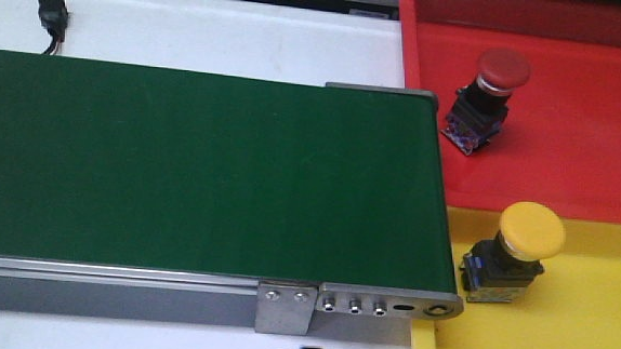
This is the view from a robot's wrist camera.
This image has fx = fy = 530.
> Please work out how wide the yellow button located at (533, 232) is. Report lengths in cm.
Just about 3.7 centimetres.
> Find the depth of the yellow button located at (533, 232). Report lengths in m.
Close to 0.308 metres.
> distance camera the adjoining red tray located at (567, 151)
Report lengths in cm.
Depth: 44.8 centimetres.
